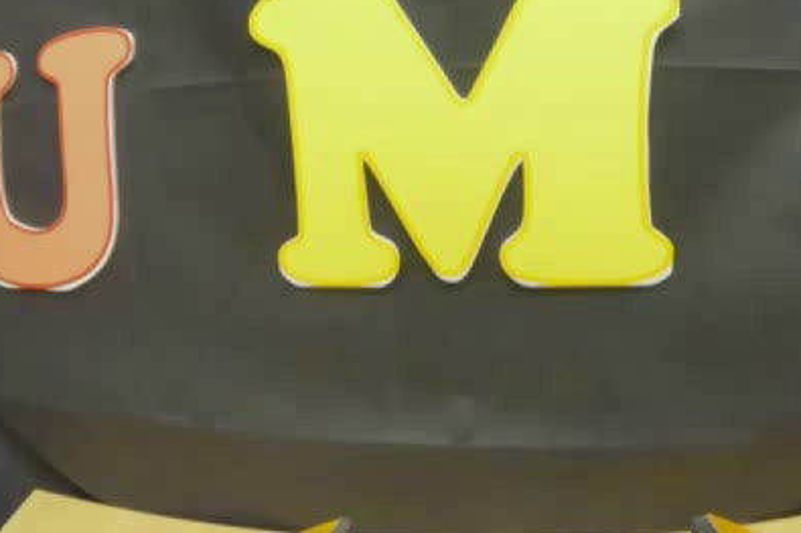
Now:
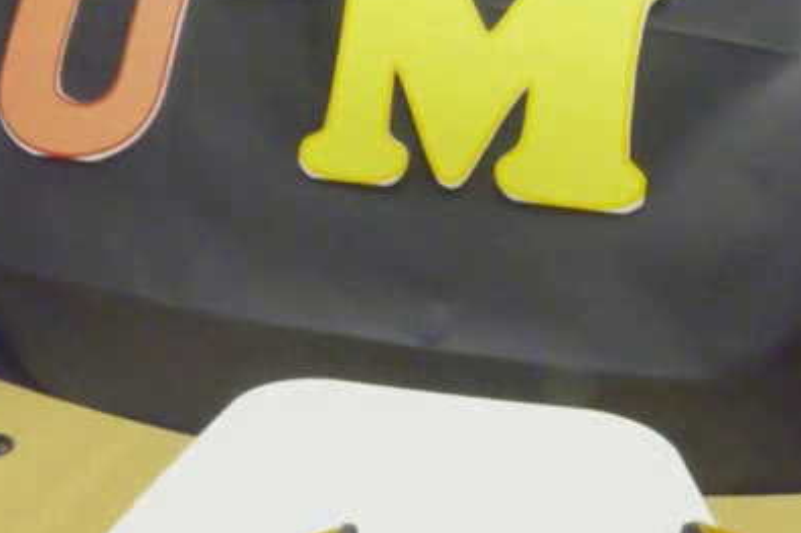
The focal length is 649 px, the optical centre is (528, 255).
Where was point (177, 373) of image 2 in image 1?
[219, 480]
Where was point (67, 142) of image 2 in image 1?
[37, 272]
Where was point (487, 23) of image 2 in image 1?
[459, 87]
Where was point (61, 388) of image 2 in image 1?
[107, 495]
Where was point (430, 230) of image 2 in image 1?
[438, 325]
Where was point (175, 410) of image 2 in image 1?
[218, 514]
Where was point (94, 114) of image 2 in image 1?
[53, 239]
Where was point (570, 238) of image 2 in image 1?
[595, 316]
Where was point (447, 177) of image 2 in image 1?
[446, 270]
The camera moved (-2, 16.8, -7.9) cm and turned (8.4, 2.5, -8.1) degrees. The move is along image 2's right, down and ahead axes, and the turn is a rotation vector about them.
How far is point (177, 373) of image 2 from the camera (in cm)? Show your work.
In image 1: (219, 480)
Lens distortion: too large to triangulate
Depth by eye ≈ 64.2 cm
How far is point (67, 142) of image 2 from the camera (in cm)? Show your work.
In image 1: (37, 272)
Lens distortion: too large to triangulate
Depth by eye ≈ 59.1 cm
